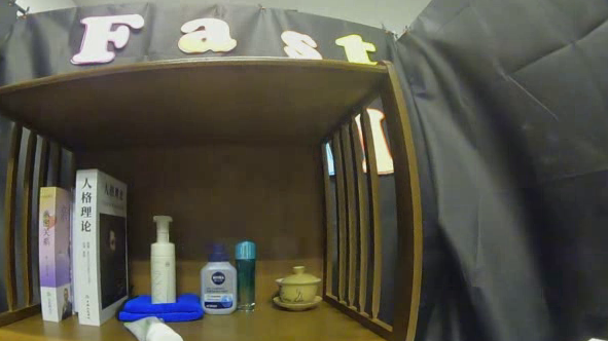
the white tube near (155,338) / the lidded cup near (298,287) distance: 31.0 cm.
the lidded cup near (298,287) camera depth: 54.9 cm.
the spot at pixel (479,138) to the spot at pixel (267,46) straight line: 108.3 cm.
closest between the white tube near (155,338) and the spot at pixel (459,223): The white tube near (155,338).
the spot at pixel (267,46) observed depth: 160.3 cm.
